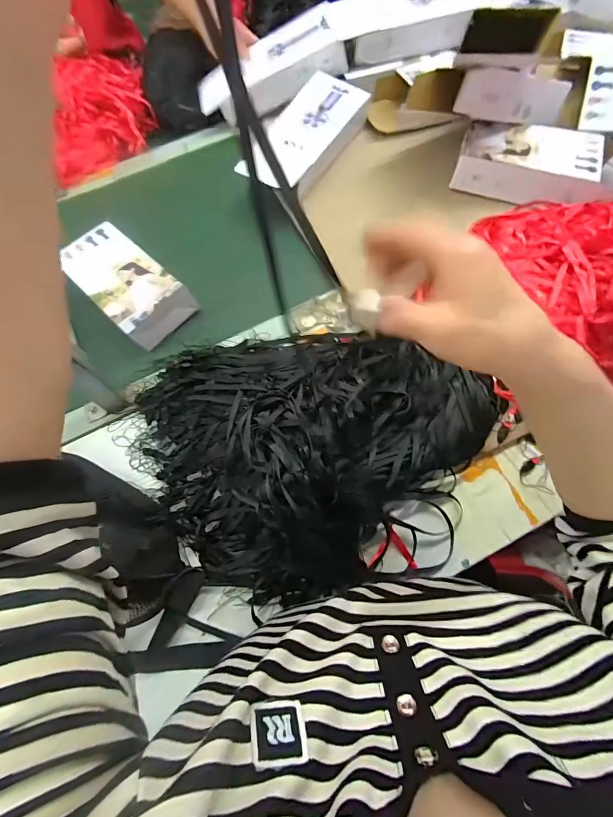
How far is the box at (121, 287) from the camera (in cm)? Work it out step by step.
Endpoints: (78, 237), (176, 330)
Physical span ≈ 18.6 cm
Span in the image = √((176 − 78)² + (330 − 237)²) = 135 px
Focal length ≈ 370 px
Depth = focal length × physical span / span in the image = 370 × 18.6 / 135 = 51.0 cm
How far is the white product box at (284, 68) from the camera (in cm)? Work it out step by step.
Endpoints: (201, 111), (338, 36)
Physical span ≈ 26.9 cm
Span in the image = √((338 − 201)² + (111 − 36)²) = 156 px
Depth = focal length × physical span / span in the image = 370 × 26.9 / 156 = 63.8 cm
